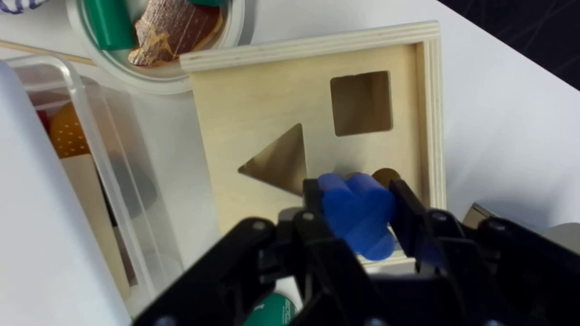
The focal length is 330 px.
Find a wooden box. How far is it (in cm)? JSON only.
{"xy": [319, 105], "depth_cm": 19.1}
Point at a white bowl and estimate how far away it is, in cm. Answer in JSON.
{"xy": [164, 79], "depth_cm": 29.9}
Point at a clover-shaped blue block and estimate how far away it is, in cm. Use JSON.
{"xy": [357, 199], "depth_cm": 15.6}
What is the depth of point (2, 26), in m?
0.302
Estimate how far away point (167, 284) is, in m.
0.303
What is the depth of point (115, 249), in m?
0.286
